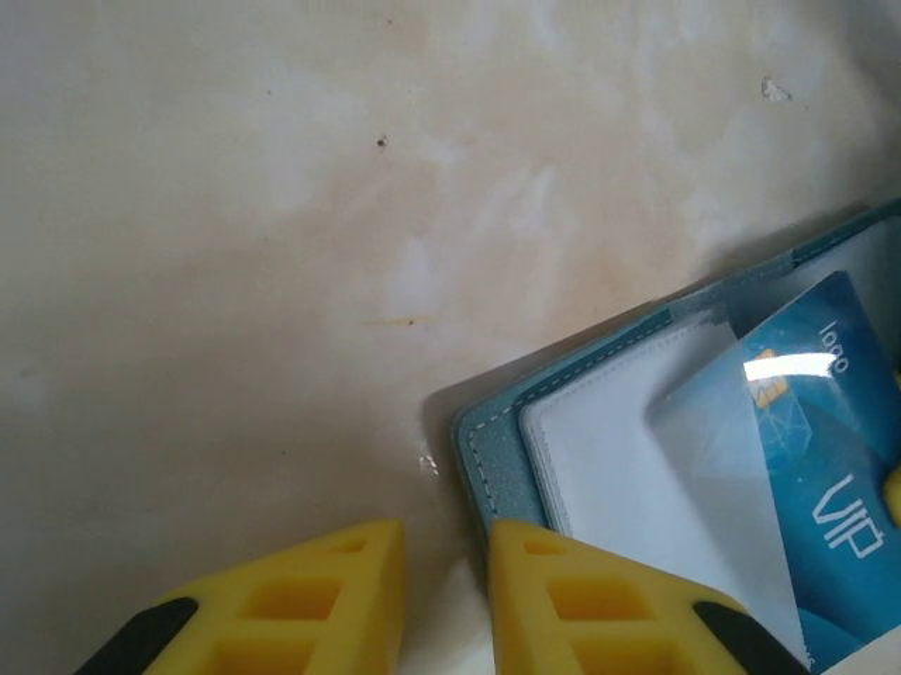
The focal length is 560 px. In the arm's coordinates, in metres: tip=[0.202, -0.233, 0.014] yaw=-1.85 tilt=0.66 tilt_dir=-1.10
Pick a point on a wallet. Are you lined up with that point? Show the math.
Wallet: pixel (561, 453)
Where the gripper would land if it went straight down: (436, 537)
Gap right in the picture ≈ 0.021 m
Gap up in the picture ≈ 0.014 m
Picture right, in the arm's axes = (cos(yaw), sin(yaw)) = (cos(-1.85), sin(-1.85)) = (-0.276, -0.961)
Picture up, in the arm's axes = (-sin(yaw), cos(yaw)) = (0.961, -0.276)
Move = gap right × picture right + gap up × picture up = 0.021 × (-0.276, -0.961) + 0.014 × (0.961, -0.276) = (0.008, -0.024) m
Target = tip + move = (0.202, -0.233) + (0.008, -0.024) = (0.210, -0.257) m
Distance to move = √(0.008² + (-0.024)²) = 0.025 m
Lined up (within 0.02 m)? 0.025 ≥ 0.02, so no
